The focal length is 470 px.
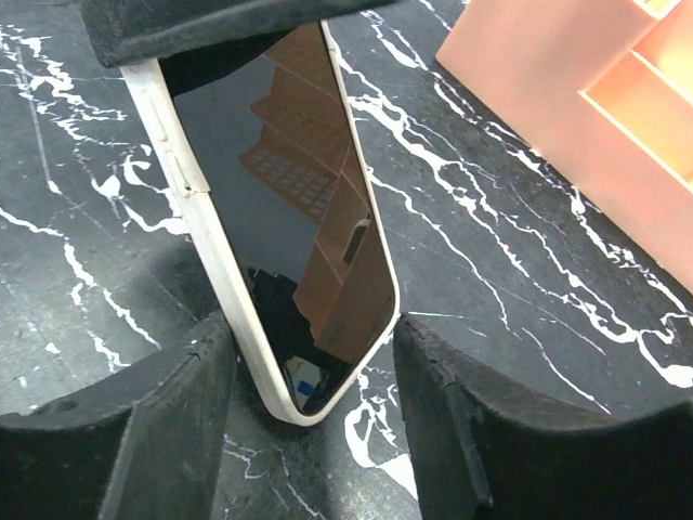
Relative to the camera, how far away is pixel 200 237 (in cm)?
11.7

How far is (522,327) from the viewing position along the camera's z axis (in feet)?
0.73

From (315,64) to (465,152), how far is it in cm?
15.1

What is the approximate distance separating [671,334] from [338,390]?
0.678 feet

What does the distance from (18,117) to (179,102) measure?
11.9 centimetres

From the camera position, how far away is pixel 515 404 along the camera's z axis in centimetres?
7.6

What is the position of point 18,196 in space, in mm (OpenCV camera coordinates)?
(-119, -23, 163)

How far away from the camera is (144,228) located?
175mm

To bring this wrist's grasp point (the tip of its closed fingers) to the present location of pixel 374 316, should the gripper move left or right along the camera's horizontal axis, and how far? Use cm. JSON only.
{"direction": "right", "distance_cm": 2.0}

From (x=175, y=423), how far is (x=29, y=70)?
0.612 feet

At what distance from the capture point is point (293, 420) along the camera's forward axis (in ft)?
0.46

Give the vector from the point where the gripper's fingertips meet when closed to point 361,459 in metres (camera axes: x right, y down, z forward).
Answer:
(0.015, 0.052, 0.016)

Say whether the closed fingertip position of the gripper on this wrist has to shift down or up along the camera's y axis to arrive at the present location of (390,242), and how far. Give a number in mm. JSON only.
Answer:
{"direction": "up", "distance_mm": 27}

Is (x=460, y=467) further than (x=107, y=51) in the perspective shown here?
No

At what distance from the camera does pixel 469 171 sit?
26.2 centimetres

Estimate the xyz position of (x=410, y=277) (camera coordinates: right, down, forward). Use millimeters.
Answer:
(29, 8, 212)

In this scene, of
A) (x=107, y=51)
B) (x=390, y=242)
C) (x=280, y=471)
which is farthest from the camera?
(x=390, y=242)

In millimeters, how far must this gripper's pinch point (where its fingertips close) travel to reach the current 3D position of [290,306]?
15

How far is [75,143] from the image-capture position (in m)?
0.18

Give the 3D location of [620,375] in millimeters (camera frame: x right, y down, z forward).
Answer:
(132, 56, 231)

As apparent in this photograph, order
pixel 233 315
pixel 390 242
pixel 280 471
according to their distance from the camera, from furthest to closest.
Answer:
pixel 390 242 > pixel 280 471 > pixel 233 315

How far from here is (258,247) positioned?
0.12m

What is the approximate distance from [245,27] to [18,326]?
5.06 inches

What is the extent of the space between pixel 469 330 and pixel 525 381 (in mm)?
33

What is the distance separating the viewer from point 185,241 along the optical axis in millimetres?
179

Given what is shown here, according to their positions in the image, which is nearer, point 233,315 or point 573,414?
point 573,414
